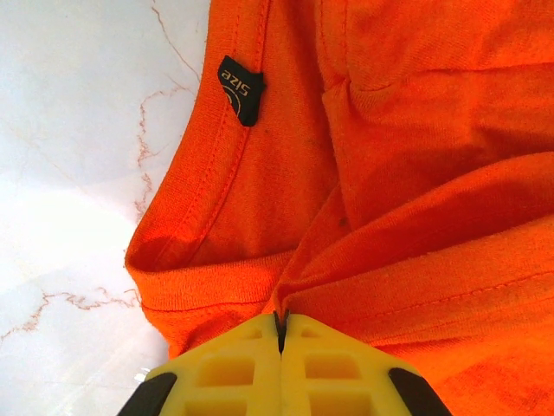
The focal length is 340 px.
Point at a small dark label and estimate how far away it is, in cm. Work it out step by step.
Position in the image: (243, 86)
Edge pixels: (231, 58), (258, 112)
Size in the image = sqrt((258 - 231)^2 + (112 - 58)^2) = 60 px
True size: about 2.0 cm
Depth = focal length * true size / size in the image = 340 * 2.0 / 60 = 11.3 cm
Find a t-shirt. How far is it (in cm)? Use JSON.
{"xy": [376, 204], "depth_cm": 11.6}
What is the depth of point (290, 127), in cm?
12.1
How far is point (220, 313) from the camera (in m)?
0.133
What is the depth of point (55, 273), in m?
0.157
